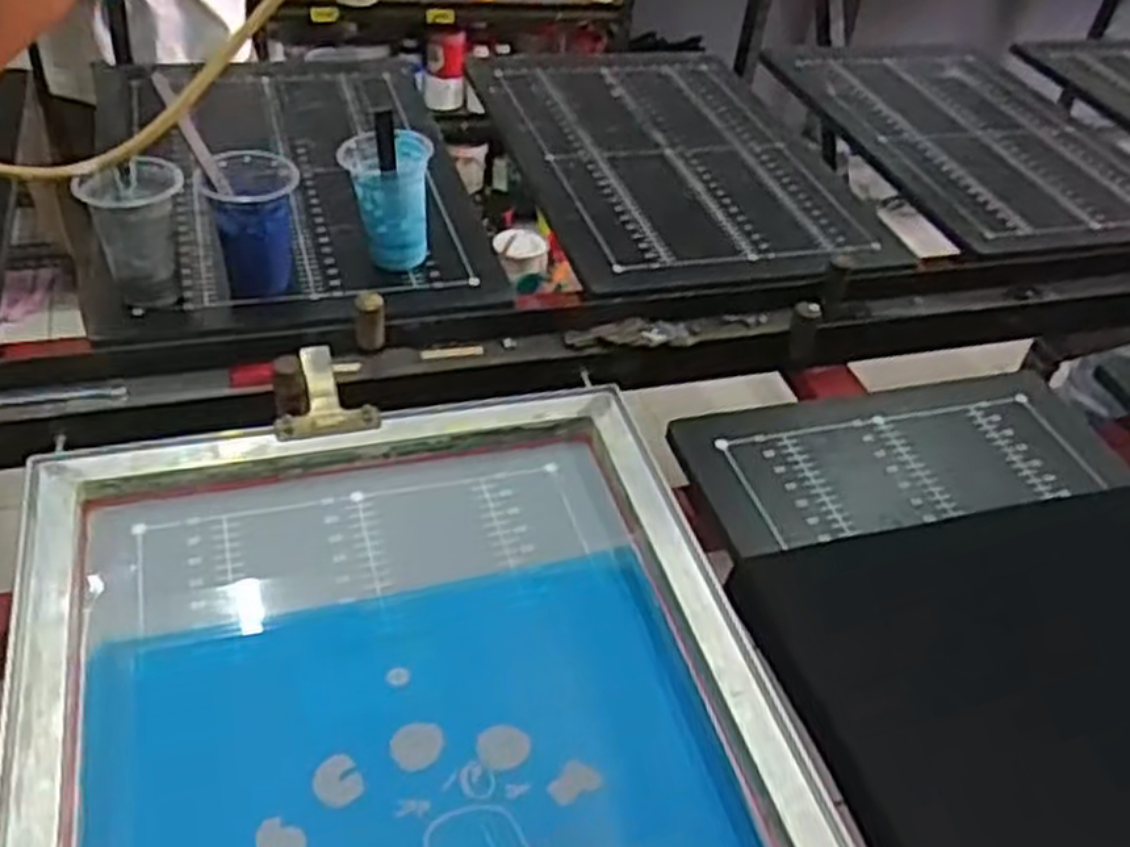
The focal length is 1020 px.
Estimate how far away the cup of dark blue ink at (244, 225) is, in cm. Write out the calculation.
Edge pixels: (249, 149), (249, 300)
True span ≈ 14.1 cm
Span in pixels = 300 - 149 = 151 px
Depth = focal length × true span / span in pixels = 1020 × 14.1 / 151 = 95.2 cm
